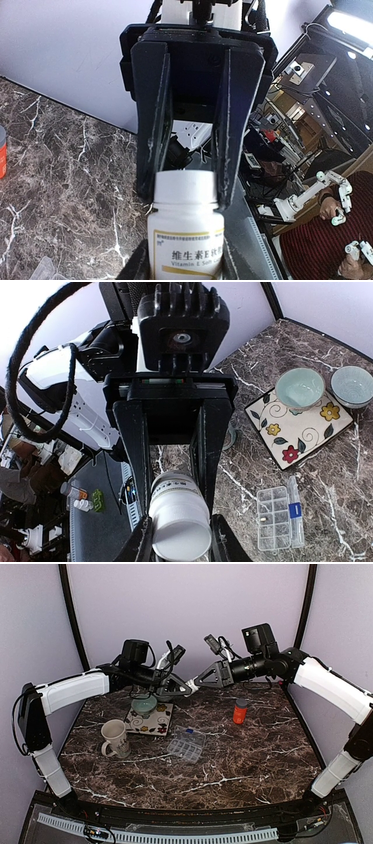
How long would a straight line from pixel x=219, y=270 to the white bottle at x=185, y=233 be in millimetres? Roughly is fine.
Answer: Straight-line distance, pixel x=219, y=270 to the white bottle at x=185, y=233: 25 mm.
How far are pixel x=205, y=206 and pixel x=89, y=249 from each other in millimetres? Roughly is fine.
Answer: The distance of pixel x=205, y=206 from pixel x=89, y=249 is about 368 mm.
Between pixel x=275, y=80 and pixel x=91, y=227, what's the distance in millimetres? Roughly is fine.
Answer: The segment joining pixel x=275, y=80 and pixel x=91, y=227 has a length of 816 mm.
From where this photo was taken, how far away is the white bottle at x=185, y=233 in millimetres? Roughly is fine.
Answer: Seen from the camera, the white bottle at x=185, y=233 lies at a depth of 69 mm.
